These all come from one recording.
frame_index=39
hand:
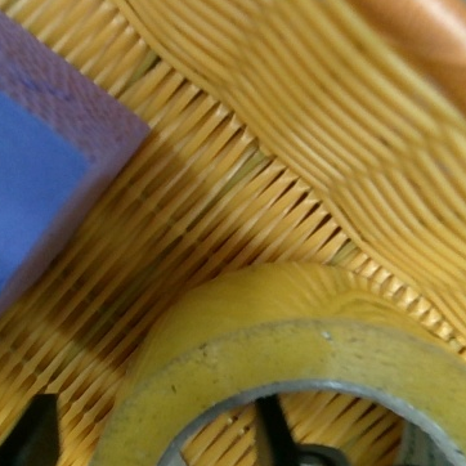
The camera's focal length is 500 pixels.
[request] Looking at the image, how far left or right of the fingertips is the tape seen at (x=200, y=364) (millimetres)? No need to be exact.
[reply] That's 13 mm right.
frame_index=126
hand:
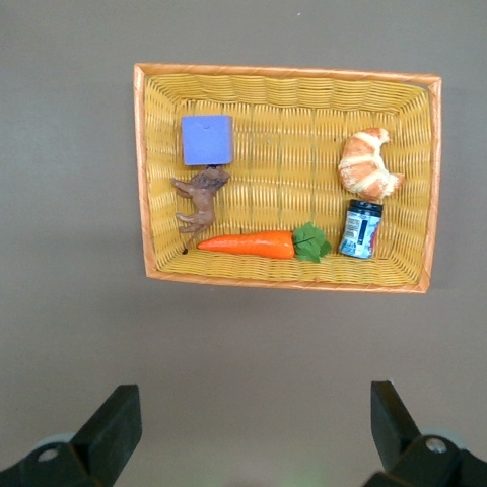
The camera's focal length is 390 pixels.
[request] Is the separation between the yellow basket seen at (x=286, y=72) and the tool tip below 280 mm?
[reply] no
